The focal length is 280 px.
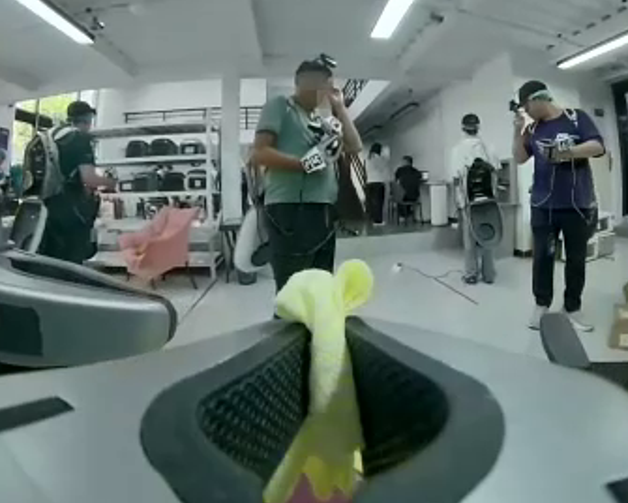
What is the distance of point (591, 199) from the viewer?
1324 millimetres

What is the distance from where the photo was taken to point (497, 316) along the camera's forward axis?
2.060 meters

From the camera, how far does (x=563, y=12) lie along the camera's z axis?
1.735 meters

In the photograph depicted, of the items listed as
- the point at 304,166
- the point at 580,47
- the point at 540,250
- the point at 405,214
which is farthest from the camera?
the point at 405,214

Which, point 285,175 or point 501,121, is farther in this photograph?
point 501,121

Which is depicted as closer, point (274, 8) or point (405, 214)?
point (274, 8)

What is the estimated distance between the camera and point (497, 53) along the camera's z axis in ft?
9.298

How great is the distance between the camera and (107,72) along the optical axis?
122.44 inches

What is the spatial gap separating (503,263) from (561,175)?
212.5 cm

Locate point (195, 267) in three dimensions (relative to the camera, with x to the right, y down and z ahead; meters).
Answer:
(-1.565, 0.253, 3.706)

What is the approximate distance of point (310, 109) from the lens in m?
1.341

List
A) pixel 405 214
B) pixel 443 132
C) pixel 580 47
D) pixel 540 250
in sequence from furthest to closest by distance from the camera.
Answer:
1. pixel 405 214
2. pixel 443 132
3. pixel 580 47
4. pixel 540 250

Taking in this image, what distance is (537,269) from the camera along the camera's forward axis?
1681 millimetres

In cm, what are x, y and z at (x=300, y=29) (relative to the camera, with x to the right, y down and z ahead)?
(-18.7, -256.8, 263.3)

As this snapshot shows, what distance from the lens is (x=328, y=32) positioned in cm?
271.3

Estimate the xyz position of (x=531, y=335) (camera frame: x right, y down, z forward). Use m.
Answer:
(1.492, 0.665, 1.715)

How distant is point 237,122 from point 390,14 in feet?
8.333

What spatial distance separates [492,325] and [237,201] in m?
3.284

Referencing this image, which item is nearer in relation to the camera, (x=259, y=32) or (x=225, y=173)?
(x=259, y=32)

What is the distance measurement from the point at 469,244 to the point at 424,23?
8.513 feet

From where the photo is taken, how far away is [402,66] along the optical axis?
3368 mm

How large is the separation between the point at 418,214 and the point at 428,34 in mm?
3300

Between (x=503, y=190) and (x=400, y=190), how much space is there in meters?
1.847
